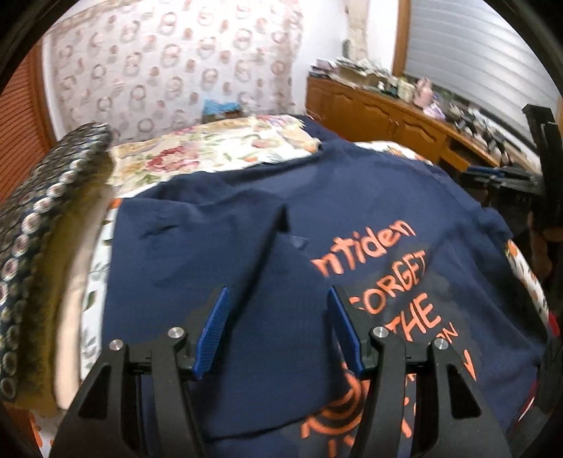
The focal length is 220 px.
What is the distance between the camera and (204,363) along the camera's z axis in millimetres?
65

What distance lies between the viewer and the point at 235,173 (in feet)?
0.776

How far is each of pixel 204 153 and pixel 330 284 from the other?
0.942 meters

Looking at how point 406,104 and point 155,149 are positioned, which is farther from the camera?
point 406,104

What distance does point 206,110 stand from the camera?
1.578m

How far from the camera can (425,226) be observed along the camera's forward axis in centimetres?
18.7

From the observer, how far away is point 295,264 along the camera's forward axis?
14.6cm

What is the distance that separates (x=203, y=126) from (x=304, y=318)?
1.321 m

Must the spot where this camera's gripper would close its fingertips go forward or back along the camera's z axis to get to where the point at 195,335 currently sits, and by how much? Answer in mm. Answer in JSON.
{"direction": "back", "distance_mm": 60}

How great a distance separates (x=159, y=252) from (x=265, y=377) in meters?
0.122

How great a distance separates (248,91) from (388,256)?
2.022 metres

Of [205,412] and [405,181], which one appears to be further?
[405,181]

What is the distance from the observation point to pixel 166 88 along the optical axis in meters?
1.325

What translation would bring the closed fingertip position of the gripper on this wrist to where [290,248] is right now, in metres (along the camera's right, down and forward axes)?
(0.008, -0.024, 0.022)

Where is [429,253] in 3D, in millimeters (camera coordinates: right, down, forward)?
(139, 18, 166)

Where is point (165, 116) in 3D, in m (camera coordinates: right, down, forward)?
(-0.998, -1.027, 1.496)

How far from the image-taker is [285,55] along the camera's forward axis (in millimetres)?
1489

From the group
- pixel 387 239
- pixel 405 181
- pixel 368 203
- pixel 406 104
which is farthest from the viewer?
pixel 406 104

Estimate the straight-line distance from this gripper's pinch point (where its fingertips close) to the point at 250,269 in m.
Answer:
0.022

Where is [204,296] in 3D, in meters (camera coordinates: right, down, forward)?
(-0.049, 0.041, 0.133)

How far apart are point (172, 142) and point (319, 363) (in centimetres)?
122.9

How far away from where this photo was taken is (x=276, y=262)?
0.475ft

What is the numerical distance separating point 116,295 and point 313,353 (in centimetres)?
13.8

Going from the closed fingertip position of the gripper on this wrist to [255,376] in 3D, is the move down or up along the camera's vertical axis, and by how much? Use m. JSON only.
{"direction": "down", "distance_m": 0.043}

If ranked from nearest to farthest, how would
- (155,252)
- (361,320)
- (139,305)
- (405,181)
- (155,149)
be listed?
(361,320) < (139,305) < (155,252) < (405,181) < (155,149)

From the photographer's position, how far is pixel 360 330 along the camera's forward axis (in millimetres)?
74

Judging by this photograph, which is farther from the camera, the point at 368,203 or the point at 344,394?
the point at 368,203
